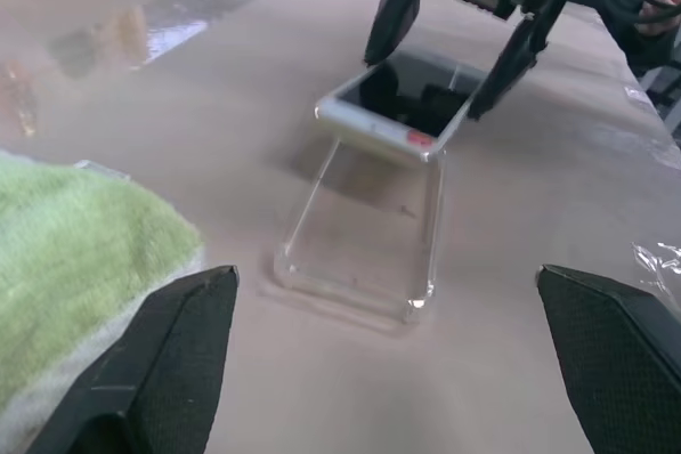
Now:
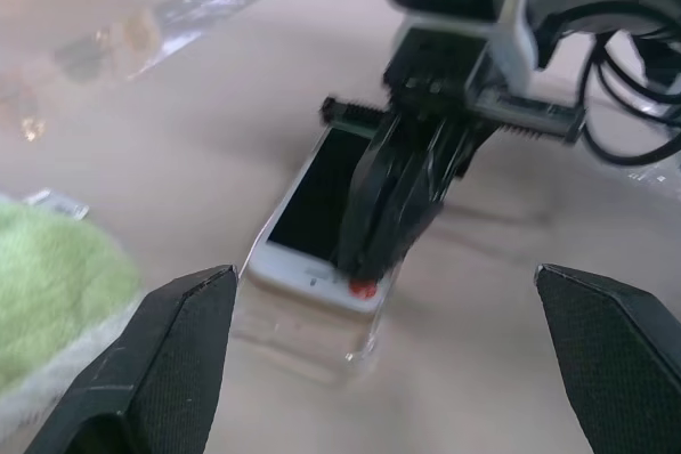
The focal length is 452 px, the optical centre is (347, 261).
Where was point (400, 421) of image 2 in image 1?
[469, 359]
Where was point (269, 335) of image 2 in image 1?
[329, 287]
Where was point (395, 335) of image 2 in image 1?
[448, 284]
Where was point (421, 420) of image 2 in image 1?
[488, 357]
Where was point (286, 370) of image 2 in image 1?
[351, 317]
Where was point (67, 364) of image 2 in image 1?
hidden
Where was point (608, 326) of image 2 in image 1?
on the gripper
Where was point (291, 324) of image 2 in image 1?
[348, 276]
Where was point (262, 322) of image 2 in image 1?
[320, 275]
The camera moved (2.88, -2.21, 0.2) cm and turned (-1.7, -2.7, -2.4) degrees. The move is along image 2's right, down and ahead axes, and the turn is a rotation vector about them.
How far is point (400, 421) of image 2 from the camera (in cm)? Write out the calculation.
In image 1: (469, 359)
Lens distortion: small
Corrected for the turn = (469, 359) rotated by (1.7, 2.7, 2.4) degrees = (487, 352)
Parallax in x = 487 - 400 = 87 px
Pixels from centre = 487 - 347 = 140 px
Depth = (focal length * move right - pixels from centre * move ahead) / parallax = (452 * 2.88 - 140 * 0.2) / 87 = (1301.76 - 28) / 87 = 1273.76 / 87 = 14.6 cm
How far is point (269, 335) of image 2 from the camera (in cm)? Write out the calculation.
In image 1: (329, 287)
Lens distortion: small
Corrected for the turn = (329, 287) rotated by (1.7, 2.7, 2.4) degrees = (350, 273)
Parallax in x = 350 - 269 = 81 px
Pixels from centre = 350 - 347 = 3 px
Depth = (focal length * move right - pixels from centre * move ahead) / parallax = (452 * 2.88 - 3 * 0.2) / 81 = (1301.76 - 0.6) / 81 = 1301.16 / 81 = 16.1 cm
